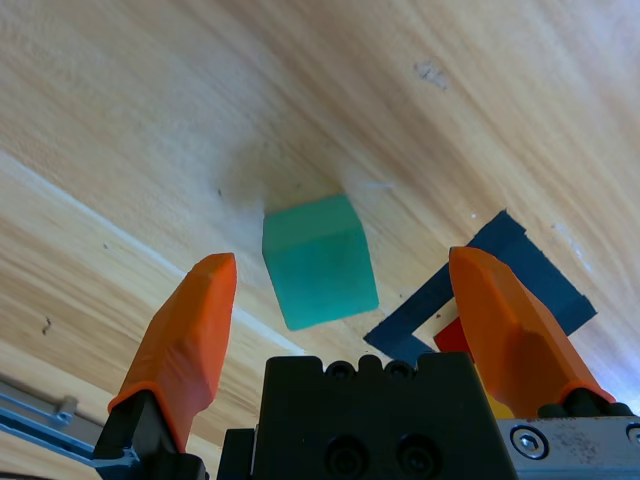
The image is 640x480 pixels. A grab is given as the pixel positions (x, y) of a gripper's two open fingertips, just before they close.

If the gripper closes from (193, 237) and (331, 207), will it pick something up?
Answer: No

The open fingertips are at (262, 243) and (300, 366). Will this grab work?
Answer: No

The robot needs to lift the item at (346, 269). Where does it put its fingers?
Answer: [[251, 266], [381, 232]]

